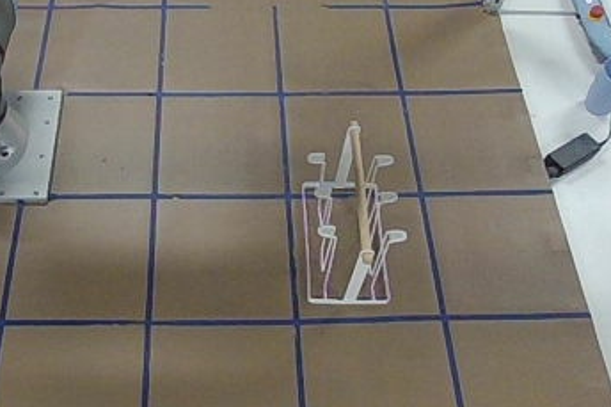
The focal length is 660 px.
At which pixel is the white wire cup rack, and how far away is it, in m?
(347, 247), 1.112 m
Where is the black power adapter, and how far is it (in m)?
(583, 144), 1.300 m
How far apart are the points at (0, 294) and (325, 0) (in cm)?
91.2
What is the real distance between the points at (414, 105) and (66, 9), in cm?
75.8
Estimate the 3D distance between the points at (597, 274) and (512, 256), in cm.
20.2
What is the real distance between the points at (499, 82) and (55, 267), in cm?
92.7
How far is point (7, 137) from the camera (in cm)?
116.8
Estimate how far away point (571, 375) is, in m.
1.010
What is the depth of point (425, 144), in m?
1.233
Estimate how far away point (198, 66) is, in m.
1.335
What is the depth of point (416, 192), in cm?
117.8
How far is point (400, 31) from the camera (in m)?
1.381
